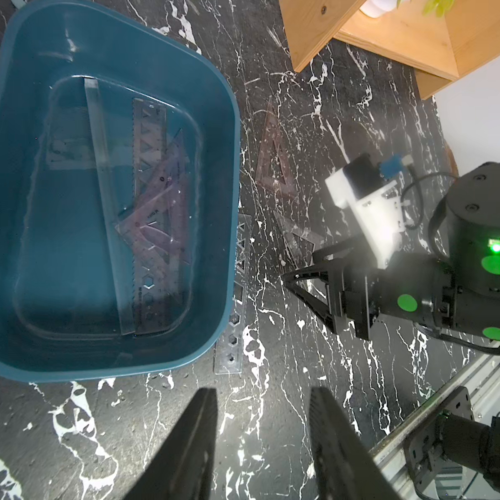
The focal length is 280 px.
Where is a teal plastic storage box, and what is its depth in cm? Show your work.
Location: (1, 226)
Edge pixels: (71, 380), (148, 28)
Size in the image = sqrt((148 - 71)**2 + (380 - 28)**2) = 360 px
Real size ~ 24.4 cm
Depth = focal length * real size / size in the image = 280 * 24.4 / 360 = 19.0 cm
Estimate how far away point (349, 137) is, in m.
0.447
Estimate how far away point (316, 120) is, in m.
0.411
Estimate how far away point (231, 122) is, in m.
0.260
